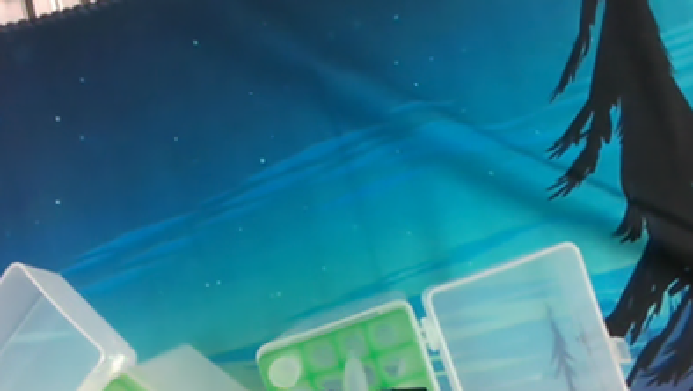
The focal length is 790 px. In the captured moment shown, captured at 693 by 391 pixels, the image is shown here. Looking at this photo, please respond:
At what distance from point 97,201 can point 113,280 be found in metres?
0.06

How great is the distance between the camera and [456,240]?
1.797 ft

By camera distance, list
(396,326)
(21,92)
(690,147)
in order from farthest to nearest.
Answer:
(21,92)
(690,147)
(396,326)

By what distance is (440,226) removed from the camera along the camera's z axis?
549 millimetres

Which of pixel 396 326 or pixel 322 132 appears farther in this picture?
pixel 322 132

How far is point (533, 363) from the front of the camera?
1.776 ft

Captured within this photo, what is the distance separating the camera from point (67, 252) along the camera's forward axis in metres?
0.57

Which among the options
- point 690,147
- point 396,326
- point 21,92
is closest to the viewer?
point 396,326

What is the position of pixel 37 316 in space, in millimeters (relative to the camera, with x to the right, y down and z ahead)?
(-216, 84, 565)

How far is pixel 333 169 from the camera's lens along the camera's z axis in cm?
55.6

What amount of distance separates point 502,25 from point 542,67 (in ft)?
0.13

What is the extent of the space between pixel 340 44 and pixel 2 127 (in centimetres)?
24.8

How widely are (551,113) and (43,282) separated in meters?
0.34

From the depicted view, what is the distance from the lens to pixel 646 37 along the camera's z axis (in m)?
0.54

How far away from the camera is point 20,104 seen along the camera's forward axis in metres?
0.57

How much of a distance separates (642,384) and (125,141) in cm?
39.6

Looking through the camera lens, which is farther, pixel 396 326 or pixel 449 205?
pixel 449 205

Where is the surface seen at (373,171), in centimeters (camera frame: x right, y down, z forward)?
(1.9, -1.7, 55.3)

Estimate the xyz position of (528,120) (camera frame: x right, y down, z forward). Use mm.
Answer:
(126, -52, 545)

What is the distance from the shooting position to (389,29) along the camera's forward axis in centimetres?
55.5

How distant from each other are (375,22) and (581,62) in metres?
0.14

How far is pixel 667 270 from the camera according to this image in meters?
0.54
